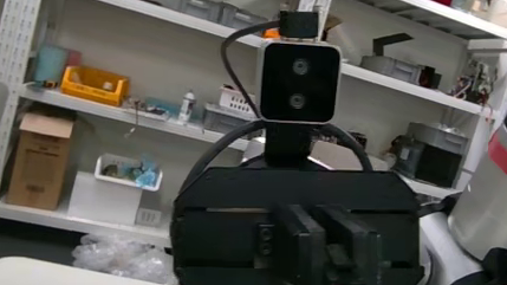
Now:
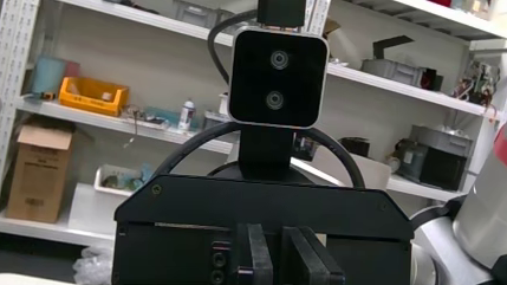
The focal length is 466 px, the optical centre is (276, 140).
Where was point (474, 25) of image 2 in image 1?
[473, 24]
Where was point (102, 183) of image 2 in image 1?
[102, 172]
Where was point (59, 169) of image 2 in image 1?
[60, 157]
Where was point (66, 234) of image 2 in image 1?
[66, 221]
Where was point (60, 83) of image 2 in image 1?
[63, 72]
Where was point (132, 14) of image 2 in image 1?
[136, 5]
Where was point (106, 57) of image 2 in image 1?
[108, 47]
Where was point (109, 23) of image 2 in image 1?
[111, 12]
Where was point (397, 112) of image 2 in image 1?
[395, 109]
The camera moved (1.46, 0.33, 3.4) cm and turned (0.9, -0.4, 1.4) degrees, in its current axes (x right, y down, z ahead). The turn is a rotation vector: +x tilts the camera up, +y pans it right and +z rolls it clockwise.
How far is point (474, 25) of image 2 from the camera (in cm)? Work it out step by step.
In image 1: (473, 24)
Lens distortion: small
Corrected for the turn = (473, 24) rotated by (-0.9, 0.4, -1.4) degrees = (473, 27)
Shift in y = 27 - 25 = 2 px, too small to triangulate
Depth by eye ~ 293.8 cm
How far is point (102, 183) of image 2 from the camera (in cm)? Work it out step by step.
In image 1: (102, 172)
Lens distortion: small
Corrected for the turn = (102, 172) rotated by (-0.9, 0.4, -1.4) degrees = (106, 183)
Shift in x = 106 - 102 = 4 px, too small to triangulate
Depth by eye ~ 268.5 cm
